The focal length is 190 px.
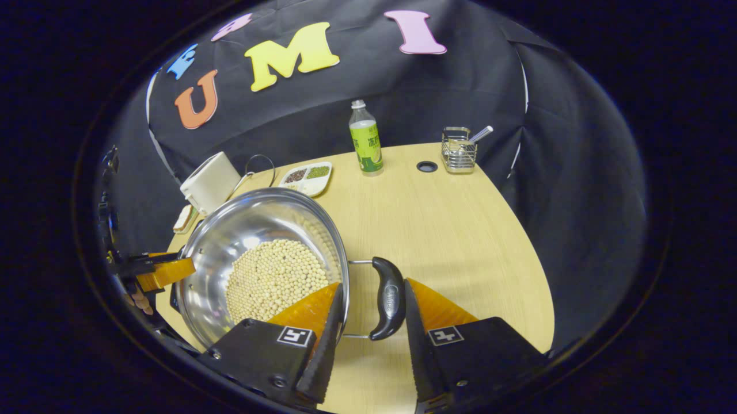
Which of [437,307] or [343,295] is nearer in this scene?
[437,307]

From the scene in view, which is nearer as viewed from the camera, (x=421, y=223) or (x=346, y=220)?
(x=421, y=223)

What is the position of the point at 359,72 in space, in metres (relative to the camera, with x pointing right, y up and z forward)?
(-0.038, 0.561, 0.480)

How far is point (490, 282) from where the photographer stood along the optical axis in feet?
0.73

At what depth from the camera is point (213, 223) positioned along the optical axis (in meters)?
0.21

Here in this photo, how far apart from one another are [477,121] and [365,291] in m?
0.79

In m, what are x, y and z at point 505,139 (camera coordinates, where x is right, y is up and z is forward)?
(0.615, 0.374, 0.617)

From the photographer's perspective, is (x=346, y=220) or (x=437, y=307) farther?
(x=346, y=220)

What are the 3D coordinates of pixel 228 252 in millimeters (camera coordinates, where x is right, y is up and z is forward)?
(-231, -75, 232)

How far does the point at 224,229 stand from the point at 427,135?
2.435ft

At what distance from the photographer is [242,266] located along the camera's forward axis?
22.6 centimetres

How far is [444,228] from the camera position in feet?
1.04

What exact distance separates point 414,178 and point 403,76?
0.46 meters

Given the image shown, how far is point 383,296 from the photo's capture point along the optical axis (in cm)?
12.4

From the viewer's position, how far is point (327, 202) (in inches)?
17.04

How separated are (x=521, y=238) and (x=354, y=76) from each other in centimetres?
72.9

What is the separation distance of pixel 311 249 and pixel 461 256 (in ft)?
0.76

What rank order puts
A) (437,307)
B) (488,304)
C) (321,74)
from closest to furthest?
(437,307), (488,304), (321,74)

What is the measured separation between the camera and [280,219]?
238mm

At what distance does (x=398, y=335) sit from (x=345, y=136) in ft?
2.38

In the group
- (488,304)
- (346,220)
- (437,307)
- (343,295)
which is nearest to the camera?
(437,307)

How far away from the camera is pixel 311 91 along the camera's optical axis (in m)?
0.52

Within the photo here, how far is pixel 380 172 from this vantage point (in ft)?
1.56
